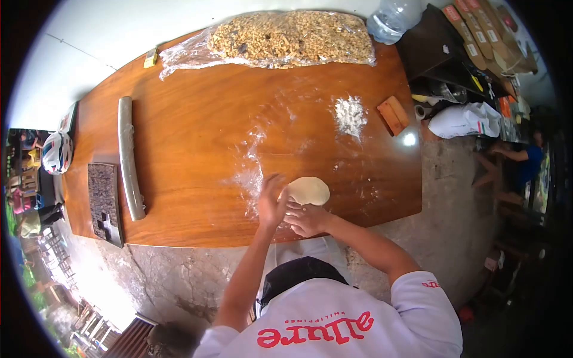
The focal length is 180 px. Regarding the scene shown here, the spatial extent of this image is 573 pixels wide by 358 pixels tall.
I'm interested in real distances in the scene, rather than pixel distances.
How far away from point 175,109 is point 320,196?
599 millimetres

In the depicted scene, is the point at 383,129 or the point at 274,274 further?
the point at 383,129

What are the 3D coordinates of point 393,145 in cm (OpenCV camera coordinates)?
(41.2, -12.4, 60.9)

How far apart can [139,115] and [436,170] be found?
232.7 centimetres

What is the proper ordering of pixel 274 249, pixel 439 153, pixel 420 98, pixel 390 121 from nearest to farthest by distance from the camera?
pixel 390 121 < pixel 274 249 < pixel 420 98 < pixel 439 153

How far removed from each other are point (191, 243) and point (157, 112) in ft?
1.735

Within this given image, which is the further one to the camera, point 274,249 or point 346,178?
point 274,249

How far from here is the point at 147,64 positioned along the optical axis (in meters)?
0.507

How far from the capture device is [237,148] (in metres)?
0.592

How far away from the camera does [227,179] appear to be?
1.967 ft

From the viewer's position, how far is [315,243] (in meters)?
0.725

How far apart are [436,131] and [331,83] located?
4.593ft

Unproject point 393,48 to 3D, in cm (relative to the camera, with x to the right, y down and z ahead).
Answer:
(49.1, -58.9, 57.4)

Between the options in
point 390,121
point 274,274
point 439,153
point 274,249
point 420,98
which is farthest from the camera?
point 439,153

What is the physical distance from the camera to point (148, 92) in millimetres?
532

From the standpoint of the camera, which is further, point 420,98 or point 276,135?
point 420,98

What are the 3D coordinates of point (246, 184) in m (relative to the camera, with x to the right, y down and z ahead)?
(-0.132, 0.023, 0.603)

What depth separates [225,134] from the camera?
1.930ft

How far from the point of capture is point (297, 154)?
1.975 feet

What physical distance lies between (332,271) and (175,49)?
3.339ft

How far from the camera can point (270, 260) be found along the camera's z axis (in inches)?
28.21

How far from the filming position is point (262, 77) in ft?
1.875

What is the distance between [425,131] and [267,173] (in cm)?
169.3
